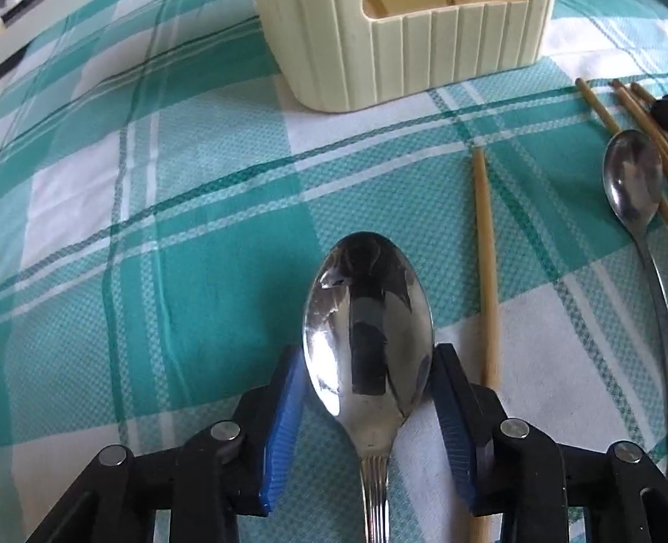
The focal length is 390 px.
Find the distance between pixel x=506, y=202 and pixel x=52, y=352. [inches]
about 8.4 in
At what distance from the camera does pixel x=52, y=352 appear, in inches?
about 5.7 in
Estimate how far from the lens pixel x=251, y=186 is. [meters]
about 0.169 m
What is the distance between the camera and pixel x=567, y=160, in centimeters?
about 15.2 cm
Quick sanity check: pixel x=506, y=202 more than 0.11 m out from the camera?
yep
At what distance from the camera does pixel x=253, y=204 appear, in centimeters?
about 16.4 cm
